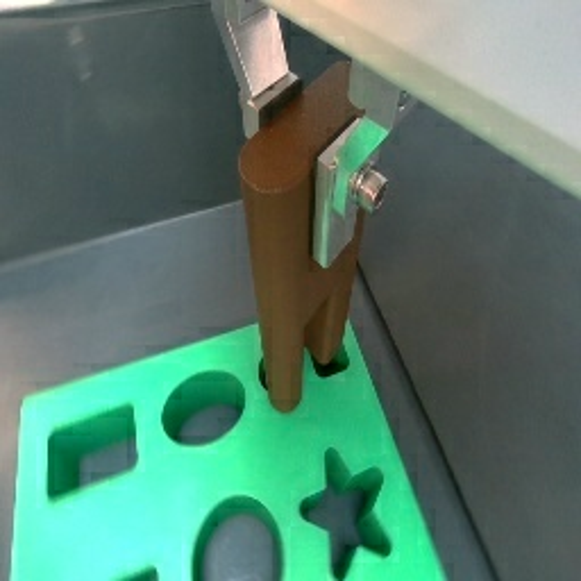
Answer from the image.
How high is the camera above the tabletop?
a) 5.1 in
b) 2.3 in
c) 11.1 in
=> c
